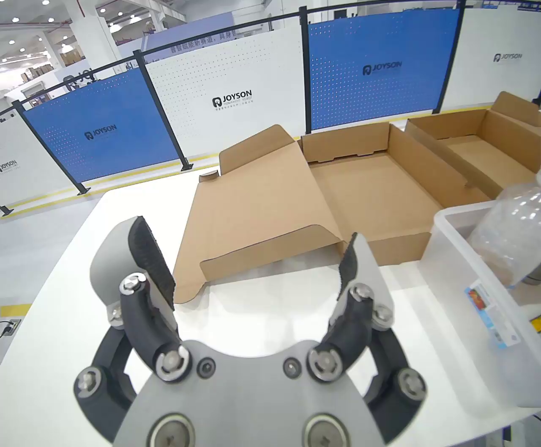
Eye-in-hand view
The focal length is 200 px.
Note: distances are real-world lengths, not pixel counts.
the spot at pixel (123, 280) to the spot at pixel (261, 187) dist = 342 mm
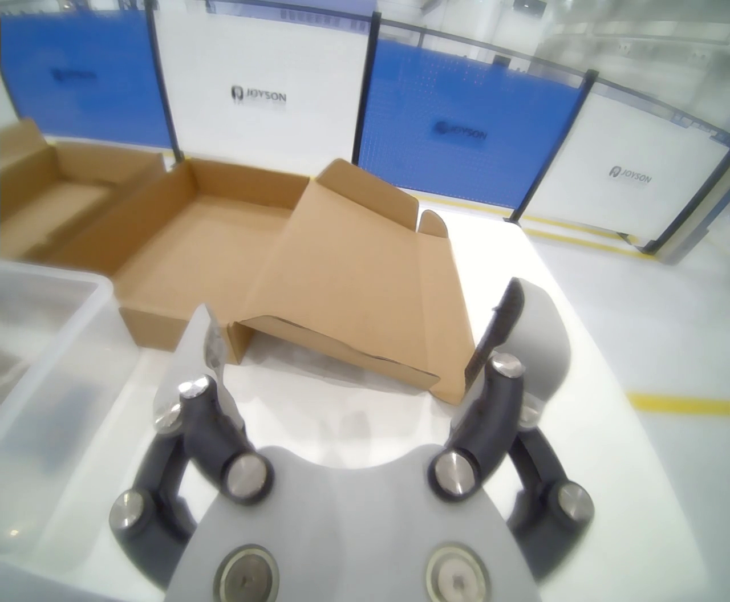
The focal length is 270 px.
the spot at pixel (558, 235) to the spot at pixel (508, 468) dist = 2938 mm
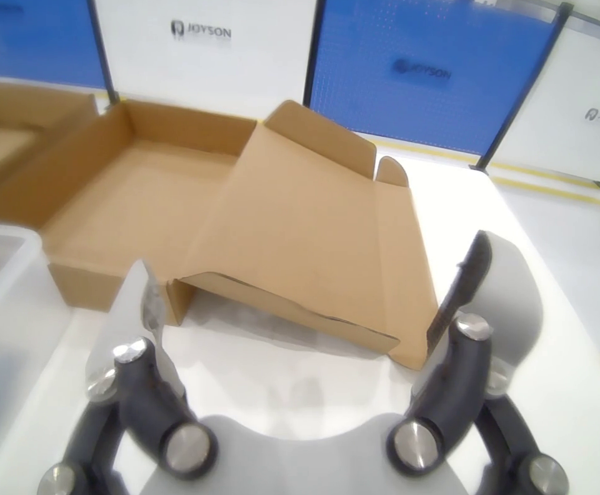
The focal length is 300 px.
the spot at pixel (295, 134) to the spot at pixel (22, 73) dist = 3057 mm
